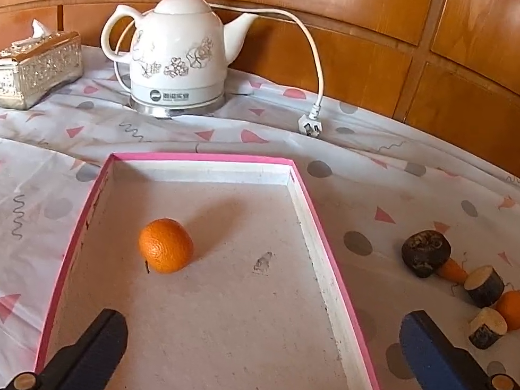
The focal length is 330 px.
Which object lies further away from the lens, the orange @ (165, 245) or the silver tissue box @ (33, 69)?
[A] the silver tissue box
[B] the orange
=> [A] the silver tissue box
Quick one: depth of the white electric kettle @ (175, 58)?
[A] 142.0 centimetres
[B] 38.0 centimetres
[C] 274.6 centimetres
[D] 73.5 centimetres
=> [B] 38.0 centimetres
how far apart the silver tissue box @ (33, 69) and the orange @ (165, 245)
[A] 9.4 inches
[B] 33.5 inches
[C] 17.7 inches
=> [C] 17.7 inches
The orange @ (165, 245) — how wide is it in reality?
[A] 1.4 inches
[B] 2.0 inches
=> [A] 1.4 inches
